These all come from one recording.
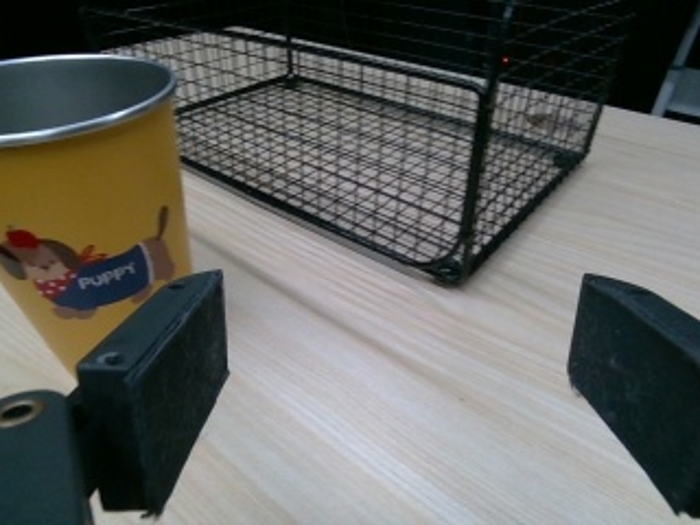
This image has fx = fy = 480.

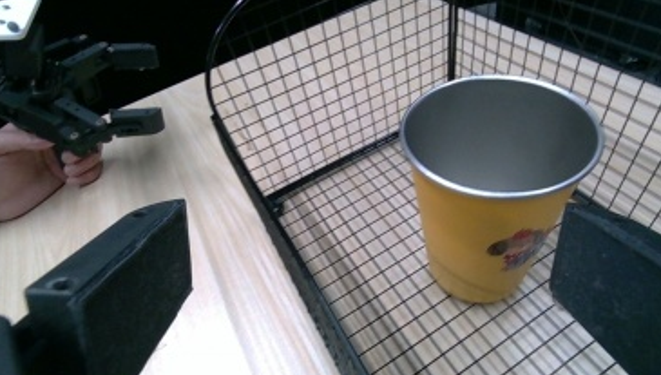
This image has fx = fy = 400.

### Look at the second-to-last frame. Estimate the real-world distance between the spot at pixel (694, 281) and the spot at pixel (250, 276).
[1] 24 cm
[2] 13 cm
1

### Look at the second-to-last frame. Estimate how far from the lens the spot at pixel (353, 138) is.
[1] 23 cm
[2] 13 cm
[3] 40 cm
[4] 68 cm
3

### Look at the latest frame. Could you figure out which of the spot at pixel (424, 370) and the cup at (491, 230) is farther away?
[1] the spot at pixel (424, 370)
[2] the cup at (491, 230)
1

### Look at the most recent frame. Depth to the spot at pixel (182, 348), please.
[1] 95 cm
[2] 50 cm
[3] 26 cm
3

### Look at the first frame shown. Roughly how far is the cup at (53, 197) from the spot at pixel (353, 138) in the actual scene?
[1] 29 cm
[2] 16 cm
1

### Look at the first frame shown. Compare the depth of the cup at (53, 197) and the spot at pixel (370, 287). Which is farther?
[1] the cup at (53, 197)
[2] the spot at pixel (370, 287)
2

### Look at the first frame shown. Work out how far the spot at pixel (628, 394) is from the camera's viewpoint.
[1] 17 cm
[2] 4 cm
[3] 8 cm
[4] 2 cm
3

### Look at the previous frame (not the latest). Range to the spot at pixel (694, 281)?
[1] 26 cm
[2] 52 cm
1

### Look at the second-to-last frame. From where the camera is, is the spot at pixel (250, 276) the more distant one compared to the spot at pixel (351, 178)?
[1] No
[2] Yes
1

